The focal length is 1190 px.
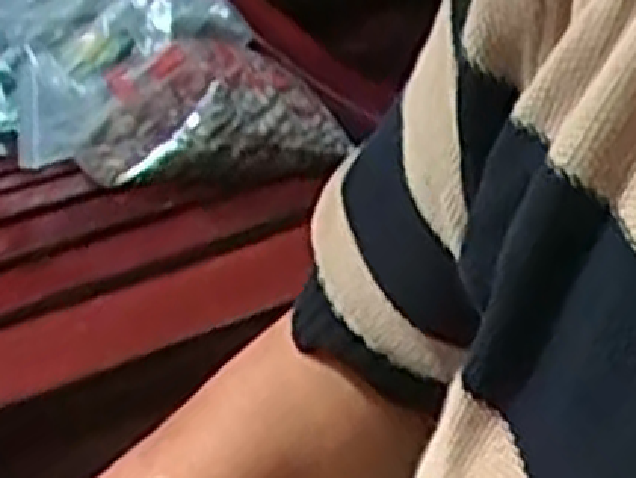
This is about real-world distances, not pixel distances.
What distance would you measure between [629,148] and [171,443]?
0.22 meters

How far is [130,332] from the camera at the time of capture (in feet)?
2.36

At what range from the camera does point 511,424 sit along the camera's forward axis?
0.27 metres

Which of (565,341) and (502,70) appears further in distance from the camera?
(502,70)

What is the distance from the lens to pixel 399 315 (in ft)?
1.30

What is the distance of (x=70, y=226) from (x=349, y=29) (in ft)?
1.74

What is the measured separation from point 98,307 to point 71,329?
25 millimetres

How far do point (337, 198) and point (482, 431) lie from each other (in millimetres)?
162

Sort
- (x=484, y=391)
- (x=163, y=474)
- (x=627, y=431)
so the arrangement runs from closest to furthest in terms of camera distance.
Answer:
(x=627, y=431), (x=484, y=391), (x=163, y=474)

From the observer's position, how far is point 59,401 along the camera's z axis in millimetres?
679

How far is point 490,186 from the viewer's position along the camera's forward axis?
285mm

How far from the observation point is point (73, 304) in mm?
725

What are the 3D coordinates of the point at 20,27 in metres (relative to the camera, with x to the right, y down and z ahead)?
(-0.231, -0.164, 0.913)

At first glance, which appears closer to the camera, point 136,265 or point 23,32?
point 136,265

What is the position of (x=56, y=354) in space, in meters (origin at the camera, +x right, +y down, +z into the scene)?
(-0.155, 0.069, 0.695)

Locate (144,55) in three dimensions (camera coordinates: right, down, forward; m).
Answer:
(-0.131, -0.139, 0.897)

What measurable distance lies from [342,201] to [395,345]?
54mm

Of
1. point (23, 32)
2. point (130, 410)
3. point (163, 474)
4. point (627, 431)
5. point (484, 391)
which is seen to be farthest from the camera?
point (23, 32)

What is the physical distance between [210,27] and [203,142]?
15.6 centimetres

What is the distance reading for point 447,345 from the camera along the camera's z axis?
0.39 m

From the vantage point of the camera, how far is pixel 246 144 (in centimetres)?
82.6

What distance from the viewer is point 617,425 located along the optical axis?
0.795ft

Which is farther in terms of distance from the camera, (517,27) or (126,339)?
(126,339)
